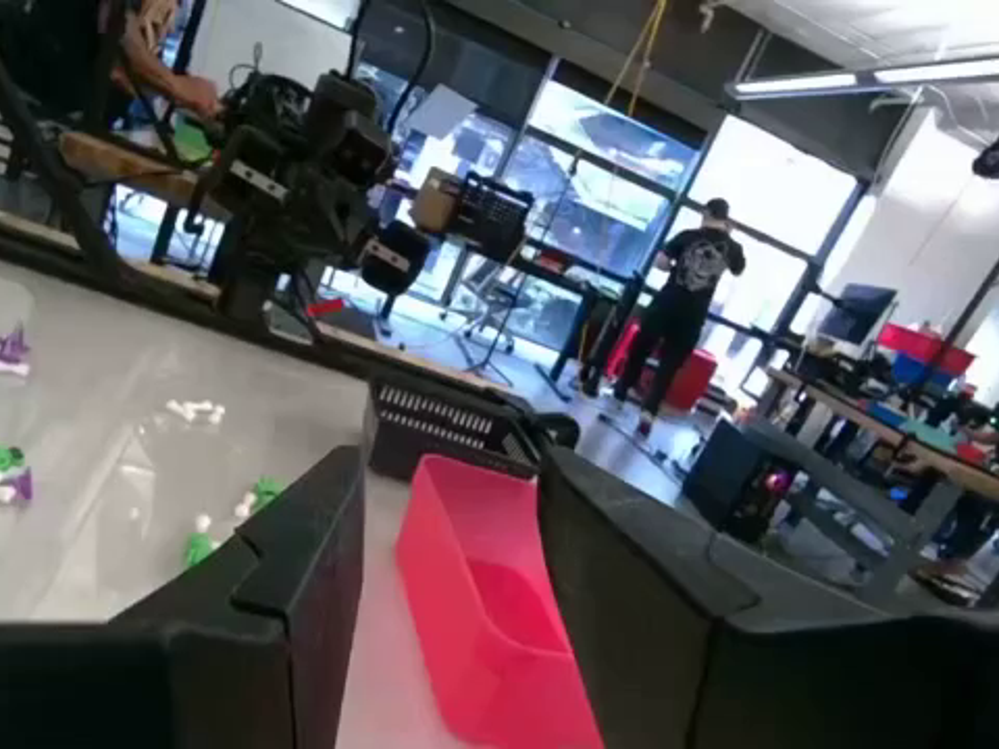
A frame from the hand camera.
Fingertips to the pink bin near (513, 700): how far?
Around 245 millimetres.
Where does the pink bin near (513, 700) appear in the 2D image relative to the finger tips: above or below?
Below.
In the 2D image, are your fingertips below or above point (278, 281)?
Below.
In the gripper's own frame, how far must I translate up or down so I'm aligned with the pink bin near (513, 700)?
196 millimetres down.
